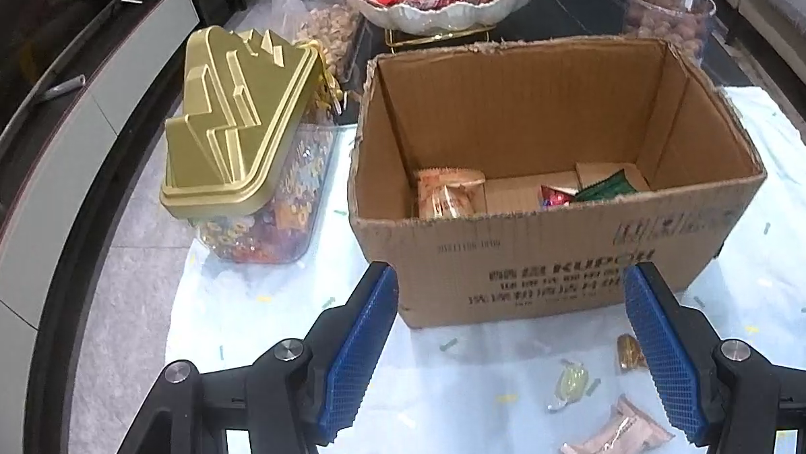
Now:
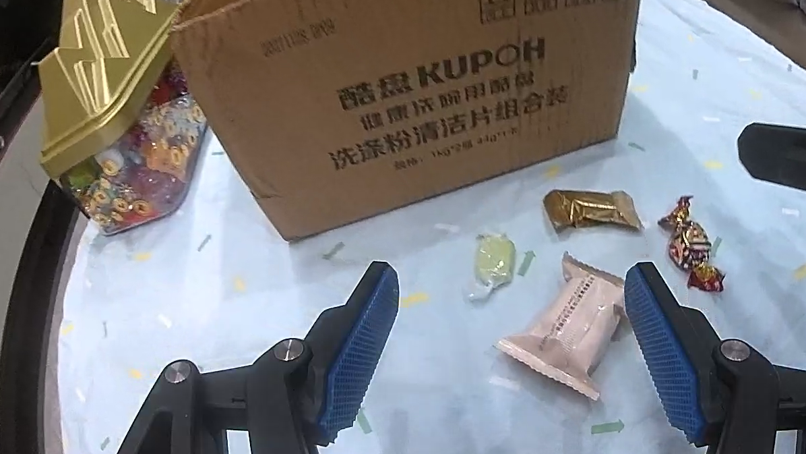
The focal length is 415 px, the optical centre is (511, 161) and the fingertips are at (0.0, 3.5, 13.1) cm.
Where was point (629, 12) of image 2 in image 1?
[728, 231]
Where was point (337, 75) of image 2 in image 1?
[493, 264]
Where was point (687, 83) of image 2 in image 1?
[757, 237]
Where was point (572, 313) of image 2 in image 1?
[616, 442]
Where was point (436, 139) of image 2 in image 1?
[552, 294]
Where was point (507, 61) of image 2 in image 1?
[622, 261]
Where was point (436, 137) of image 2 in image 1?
[552, 293]
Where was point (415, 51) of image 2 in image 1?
[556, 257]
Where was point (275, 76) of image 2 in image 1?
[442, 261]
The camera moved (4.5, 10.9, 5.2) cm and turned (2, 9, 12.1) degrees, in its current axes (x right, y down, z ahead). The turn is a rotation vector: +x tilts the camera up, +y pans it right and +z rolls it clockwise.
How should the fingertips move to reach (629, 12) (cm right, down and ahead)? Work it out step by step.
Same point in image 1: (728, 231)
Lens distortion: too large to triangulate
Depth ≈ 20.8 cm
Right of the camera ≈ 6.4 cm
Down from the camera ≈ -8.1 cm
Offset = (right, down, depth) - fingertips = (6.4, -8.1, 20.8) - (0.0, 3.5, 13.1) = (6.4, -11.6, 7.7) cm
Would the fingertips close on that exact spot? no
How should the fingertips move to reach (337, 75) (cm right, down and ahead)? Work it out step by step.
Same point in image 1: (493, 264)
Lens distortion: small
Corrected for the turn = (493, 264) rotated by (-2, -9, -12.1) degrees = (451, 290)
Parallax in y = 290 - 75 = 215 px
Pixels from centre = 290 - 161 = 129 px
Depth = (focal length · move down - pixels from centre · move ahead) / parallax = (415 · 10.9 - 129 · 5.2) / 215 = (4523.5 - 670.8) / 215 = 3852.7 / 215 = 17.9 cm
Right of the camera ≈ -8.1 cm
Down from the camera ≈ -4.0 cm
Offset = (right, down, depth) - fingertips = (-8.1, -4.0, 17.9) - (0.0, 3.5, 13.1) = (-8.1, -7.5, 4.8) cm
Would the fingertips close on that exact spot? no
